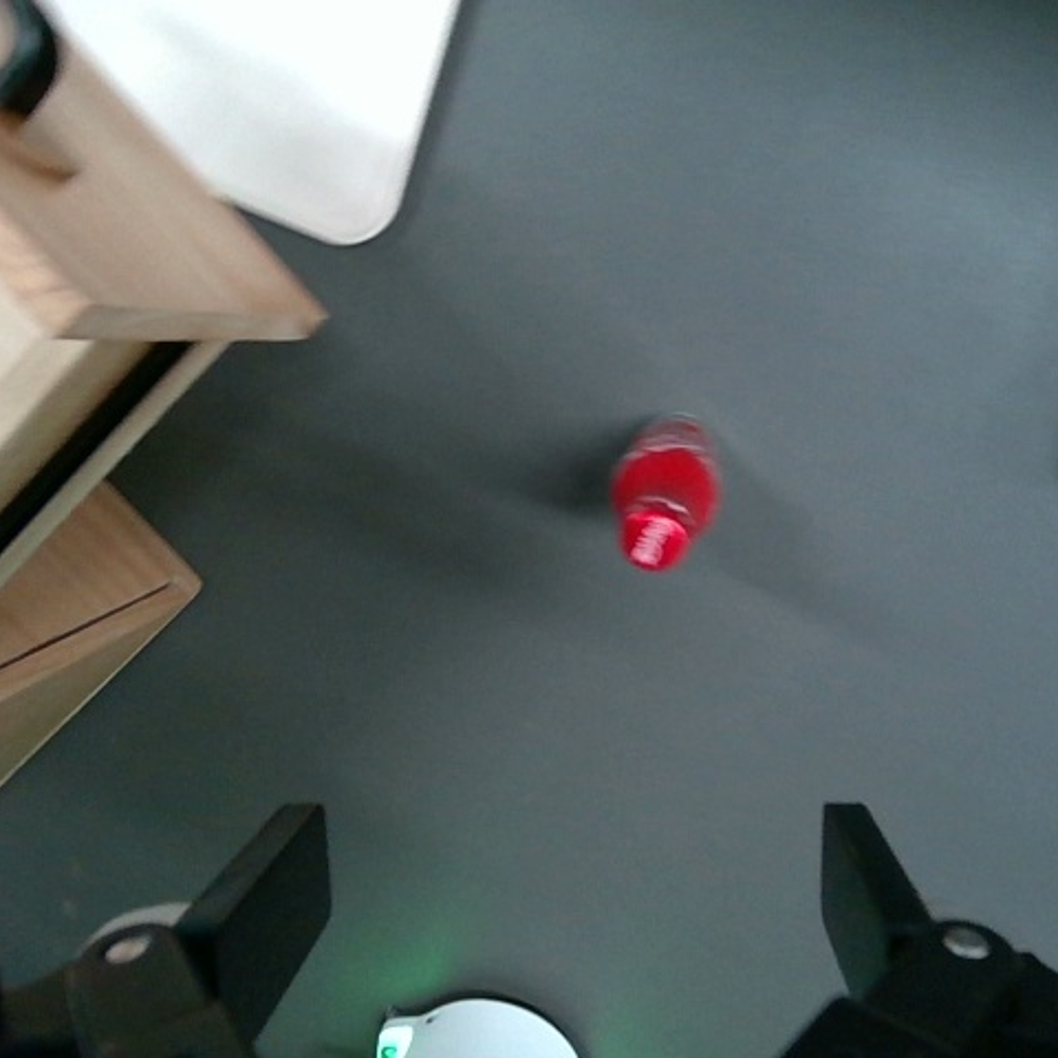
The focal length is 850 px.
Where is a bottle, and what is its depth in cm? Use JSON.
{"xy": [664, 490], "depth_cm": 37.9}
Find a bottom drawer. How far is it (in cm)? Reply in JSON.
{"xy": [36, 640], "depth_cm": 46.0}
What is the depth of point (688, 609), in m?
0.559
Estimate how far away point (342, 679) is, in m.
0.605
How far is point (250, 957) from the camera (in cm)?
11.4
